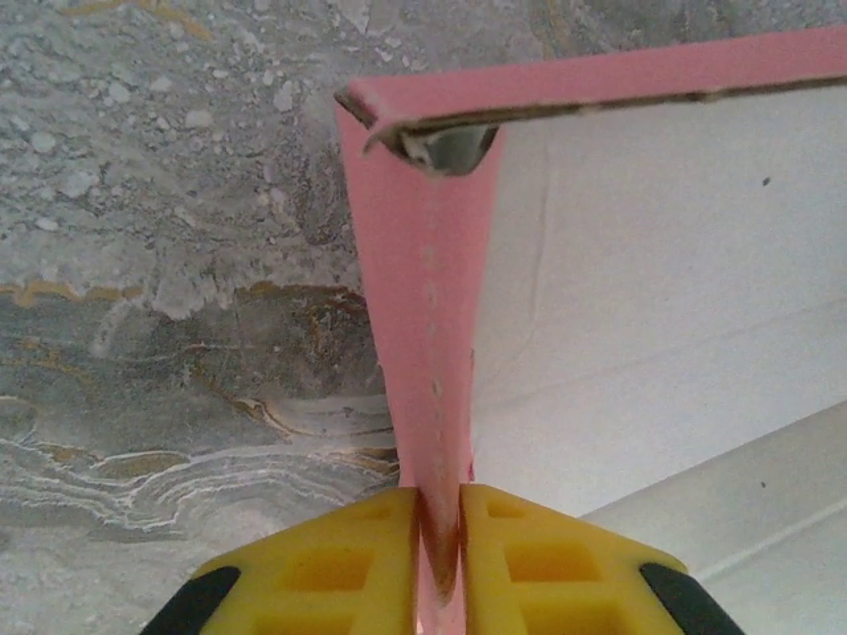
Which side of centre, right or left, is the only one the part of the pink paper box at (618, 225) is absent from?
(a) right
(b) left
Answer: b
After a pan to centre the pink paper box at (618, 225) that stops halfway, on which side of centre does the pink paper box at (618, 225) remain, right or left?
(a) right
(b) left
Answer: a
